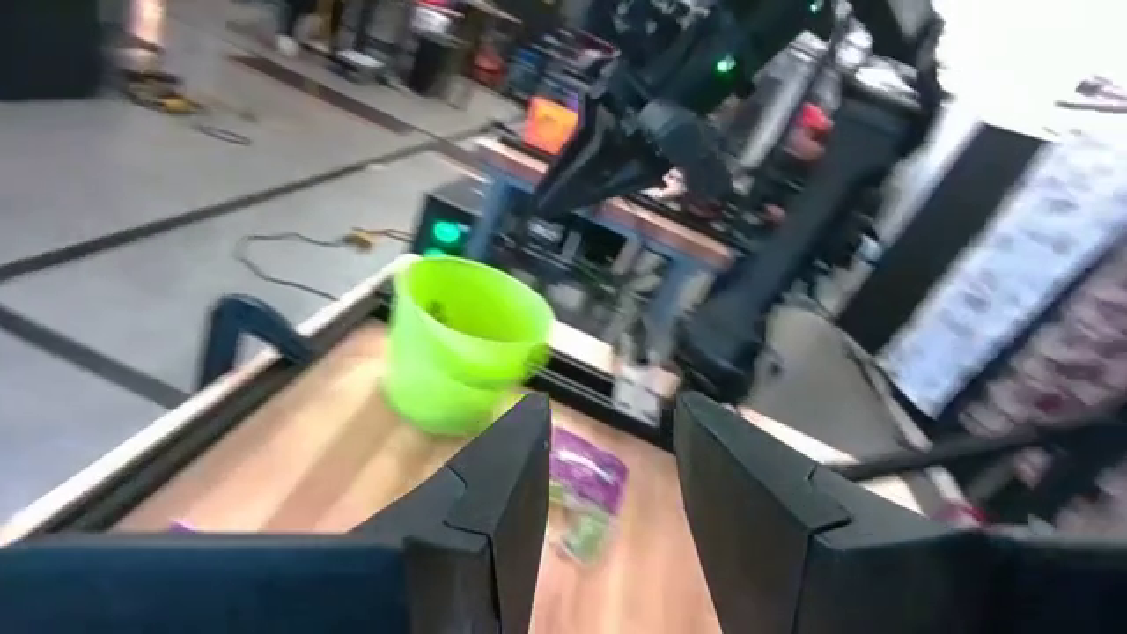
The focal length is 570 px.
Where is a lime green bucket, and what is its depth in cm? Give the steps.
Pixel: (471, 317)
Endpoints: (458, 434), (478, 263)
Span in pixels = sqrt((478 - 458)^2 + (434 - 263)^2) = 172 px
Physical span ≈ 17.0 cm
Distance from the camera = focal length * physical span / span in pixels = 570 * 17.0 / 172 = 56.3 cm
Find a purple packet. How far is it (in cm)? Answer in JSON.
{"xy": [585, 467], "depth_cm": 53.9}
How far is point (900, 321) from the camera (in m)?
3.811
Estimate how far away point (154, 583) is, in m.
0.035
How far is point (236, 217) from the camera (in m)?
2.483
